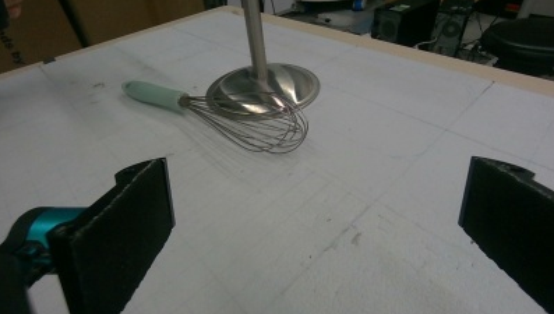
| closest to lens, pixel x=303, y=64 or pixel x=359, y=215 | pixel x=359, y=215 |
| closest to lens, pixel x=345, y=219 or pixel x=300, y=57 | pixel x=345, y=219 |
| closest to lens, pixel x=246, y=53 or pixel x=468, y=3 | pixel x=246, y=53 |
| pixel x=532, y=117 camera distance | 0.296m |
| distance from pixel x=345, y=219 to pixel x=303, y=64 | 0.280m |
